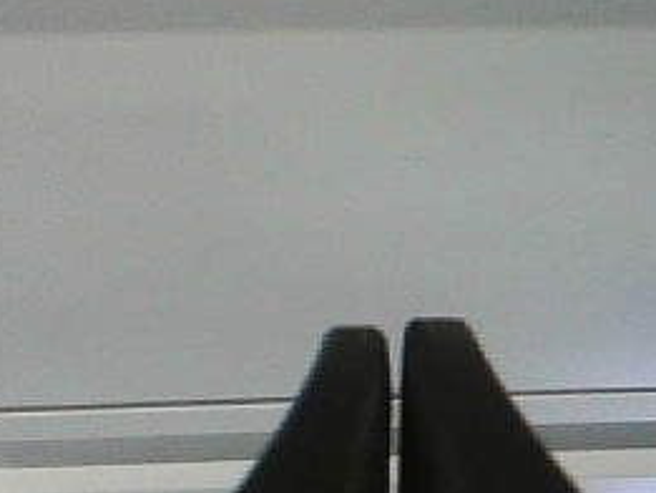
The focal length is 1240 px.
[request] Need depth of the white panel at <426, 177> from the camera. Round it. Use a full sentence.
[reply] The camera's distance to the white panel at <426, 177> comes out to 42 centimeters.
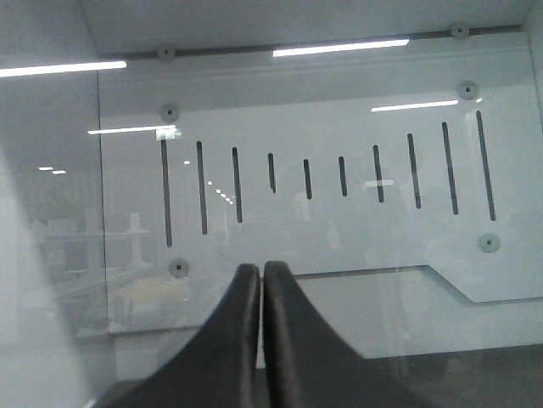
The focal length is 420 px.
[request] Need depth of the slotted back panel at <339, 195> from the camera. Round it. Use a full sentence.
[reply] The camera's distance to the slotted back panel at <339, 195> comes out to 99 centimeters.
